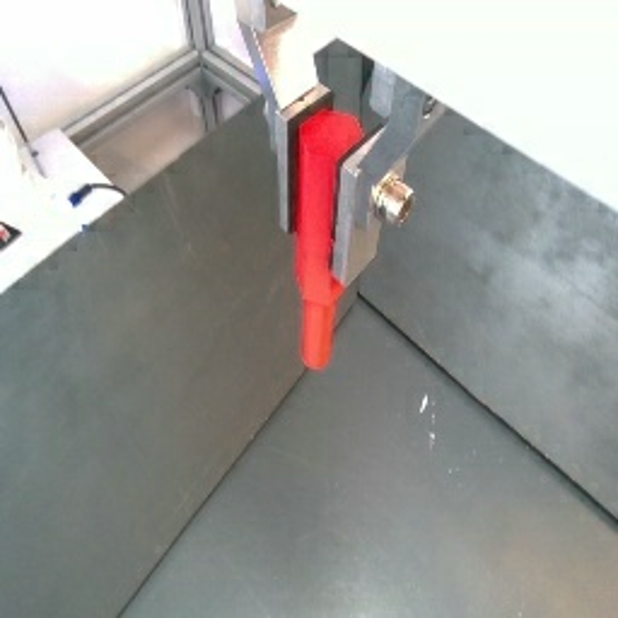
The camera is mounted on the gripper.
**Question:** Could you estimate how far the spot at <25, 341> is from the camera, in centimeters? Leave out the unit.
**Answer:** 27

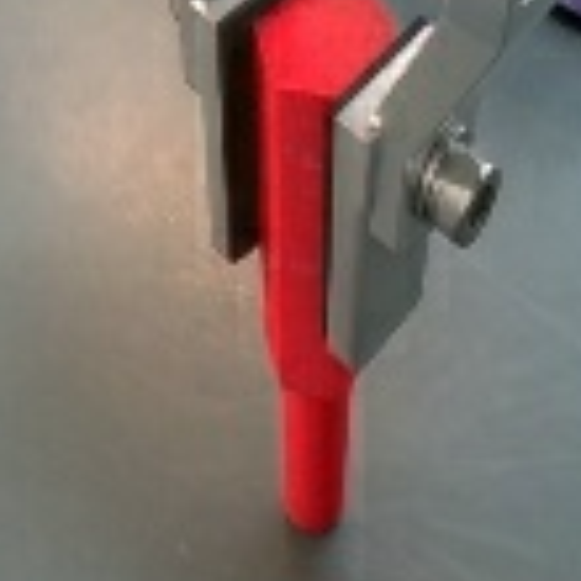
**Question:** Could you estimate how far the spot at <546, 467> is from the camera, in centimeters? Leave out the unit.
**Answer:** 21

